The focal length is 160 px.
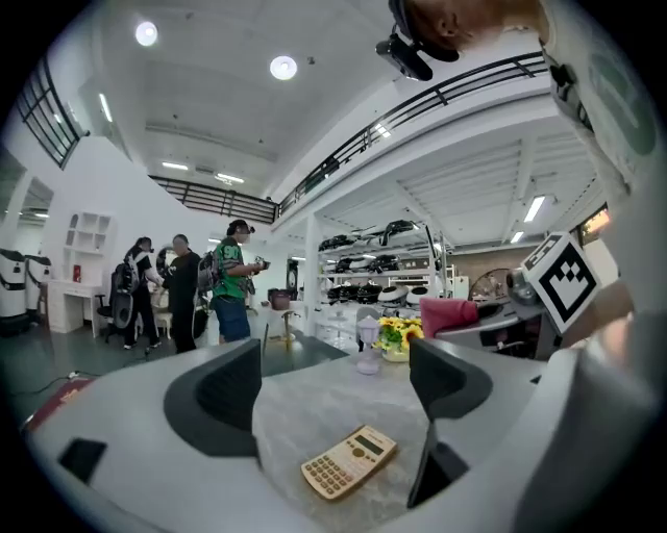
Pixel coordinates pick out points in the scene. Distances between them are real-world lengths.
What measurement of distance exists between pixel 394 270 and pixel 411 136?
157.1cm

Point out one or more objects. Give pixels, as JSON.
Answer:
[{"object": "calculator", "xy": [349, 460]}, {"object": "small clear glass", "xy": [370, 349]}]

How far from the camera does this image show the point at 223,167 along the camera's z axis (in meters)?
4.832

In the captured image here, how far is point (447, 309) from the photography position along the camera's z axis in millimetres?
172

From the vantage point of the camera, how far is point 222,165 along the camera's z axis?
15.546ft

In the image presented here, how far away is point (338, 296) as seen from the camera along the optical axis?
243.8cm

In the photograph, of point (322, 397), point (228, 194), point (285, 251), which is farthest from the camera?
point (285, 251)

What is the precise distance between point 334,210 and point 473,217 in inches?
129.49

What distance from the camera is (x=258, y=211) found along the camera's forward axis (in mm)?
4456

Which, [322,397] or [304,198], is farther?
[304,198]

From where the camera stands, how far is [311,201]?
2.930m

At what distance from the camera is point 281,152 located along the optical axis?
467.0cm

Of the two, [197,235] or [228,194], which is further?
[228,194]

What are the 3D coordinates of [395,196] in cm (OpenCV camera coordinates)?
(97.8, -115.4, 241.5)

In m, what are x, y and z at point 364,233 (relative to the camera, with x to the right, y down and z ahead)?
(0.364, -0.420, 2.046)

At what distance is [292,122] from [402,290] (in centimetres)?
521.2

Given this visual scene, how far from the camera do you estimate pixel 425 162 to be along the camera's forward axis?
1.497 meters

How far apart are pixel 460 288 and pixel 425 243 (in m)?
4.525
